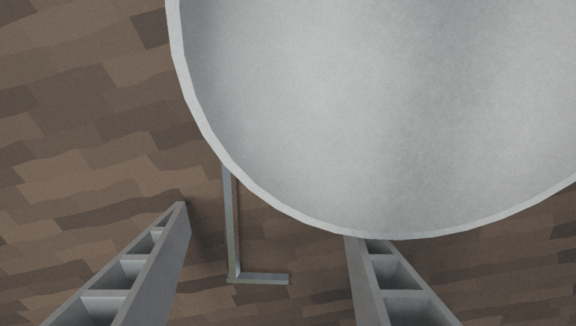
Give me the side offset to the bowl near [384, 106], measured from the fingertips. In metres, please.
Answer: 0.043m to the right
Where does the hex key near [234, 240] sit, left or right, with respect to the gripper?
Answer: left
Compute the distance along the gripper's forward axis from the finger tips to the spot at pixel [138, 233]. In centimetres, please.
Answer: 0.5cm
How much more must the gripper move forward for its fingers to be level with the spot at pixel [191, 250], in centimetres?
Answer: 0.5cm
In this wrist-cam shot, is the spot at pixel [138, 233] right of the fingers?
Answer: no
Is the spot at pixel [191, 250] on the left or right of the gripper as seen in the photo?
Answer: left
